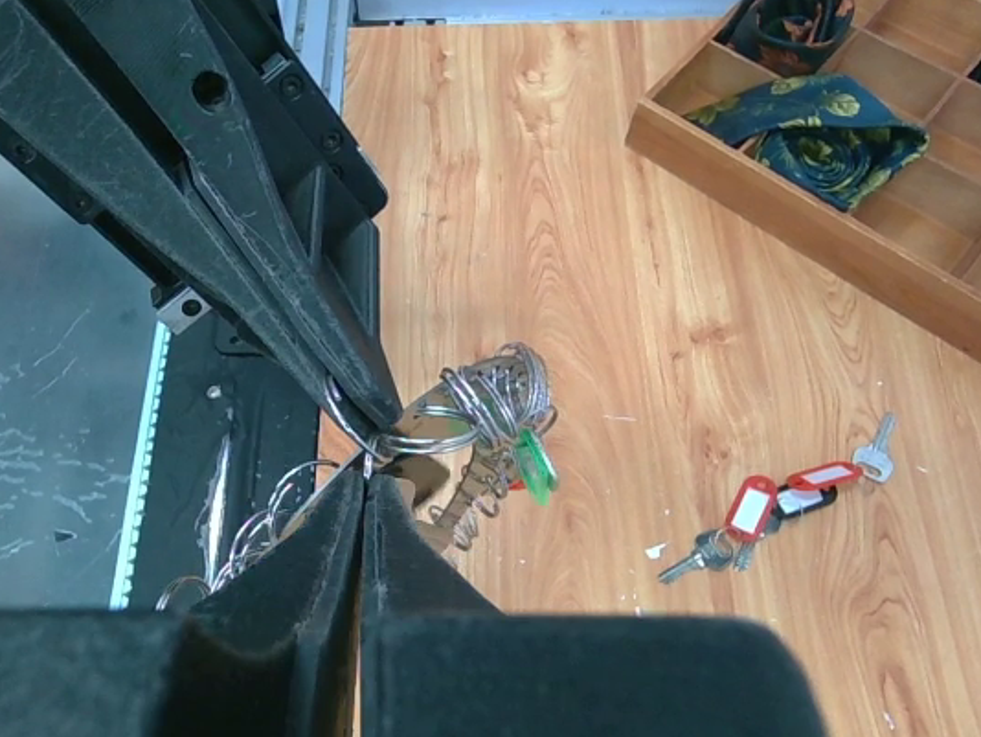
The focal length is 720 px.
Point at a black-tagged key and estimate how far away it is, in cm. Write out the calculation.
Position in the image: (796, 502)
Opposite edges: (778, 503), (831, 505)
Span in the image = √((831 - 778)² + (505 - 503)²) = 53 px
Physical span ≈ 3.5 cm
Distance = focal length · physical span / span in the image = 720 · 3.5 / 53 = 47.5 cm
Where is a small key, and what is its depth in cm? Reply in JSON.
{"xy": [873, 458], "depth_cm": 47.8}
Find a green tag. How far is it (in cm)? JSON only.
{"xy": [526, 458], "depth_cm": 17.5}
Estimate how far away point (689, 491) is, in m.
0.48
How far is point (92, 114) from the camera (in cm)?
15.3
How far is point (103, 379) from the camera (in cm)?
53.4
